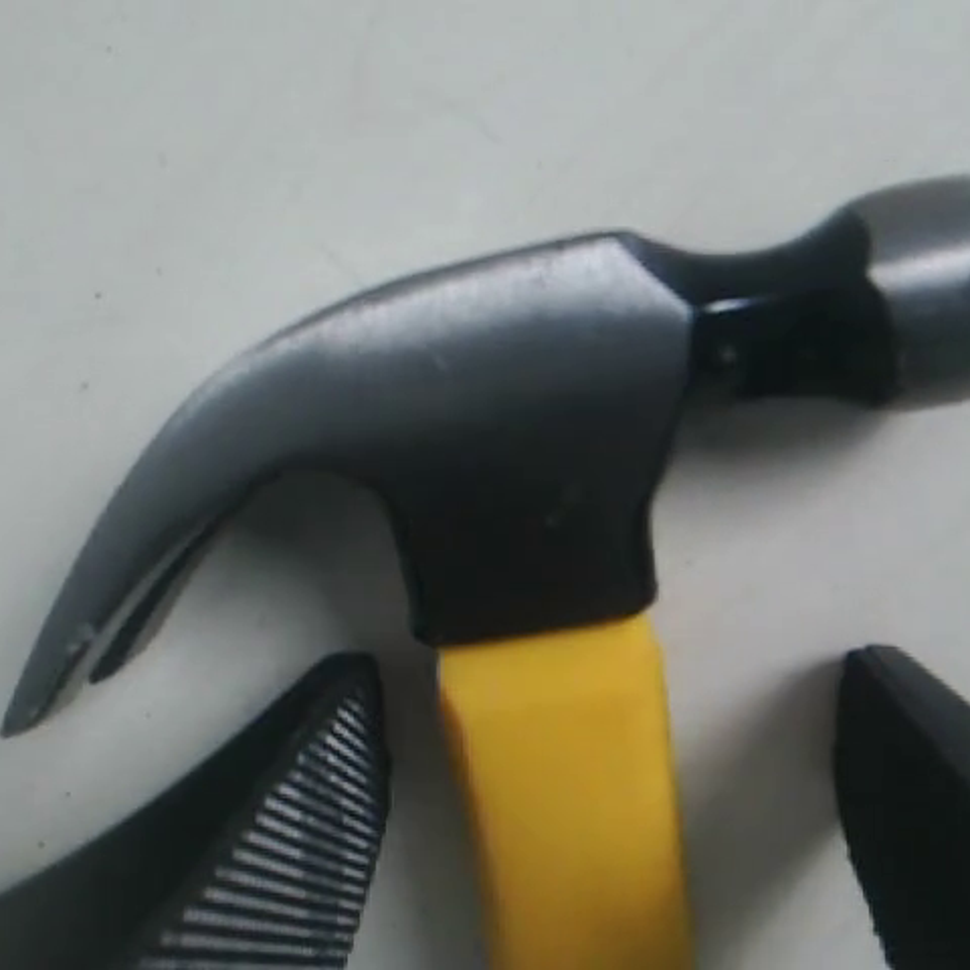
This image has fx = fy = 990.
**What's the camera depth reading for the hammer in millimetres? Digits only.**
94

**Before approaching the hammer, how far must I move horizontally and vertically to be lined up in millimetres? Digits only. Positive means right and up.**
[-11, +46]

